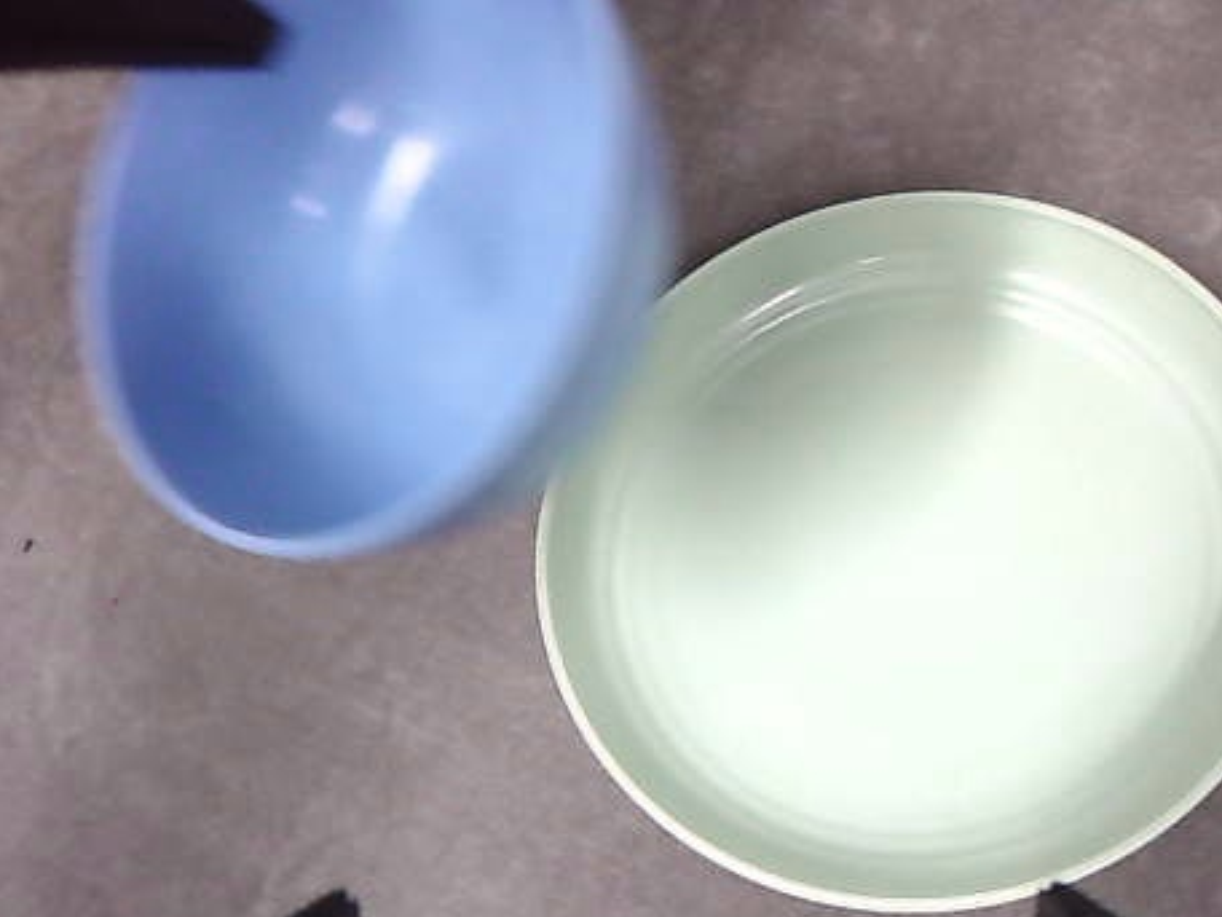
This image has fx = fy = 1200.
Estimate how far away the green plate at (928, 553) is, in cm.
32.0
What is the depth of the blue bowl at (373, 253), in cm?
27.6
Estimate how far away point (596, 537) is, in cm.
35.1
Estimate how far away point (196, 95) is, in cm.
27.6
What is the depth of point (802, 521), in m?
0.347
